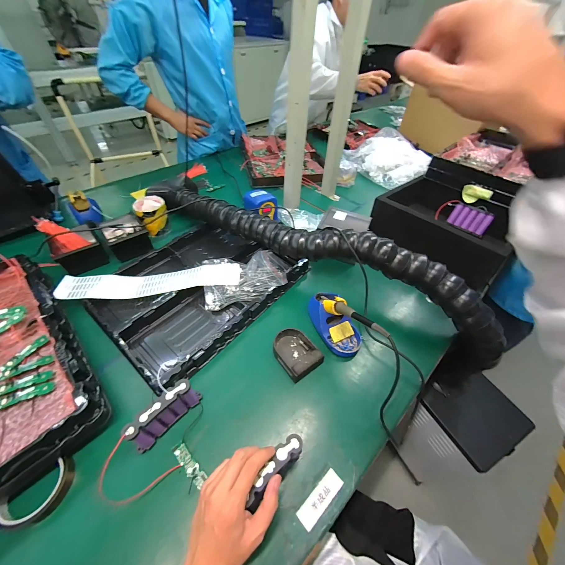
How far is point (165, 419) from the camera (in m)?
0.403
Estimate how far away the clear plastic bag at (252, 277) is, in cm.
64.3
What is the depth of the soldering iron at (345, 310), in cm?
49.3
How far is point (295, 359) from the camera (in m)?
0.505
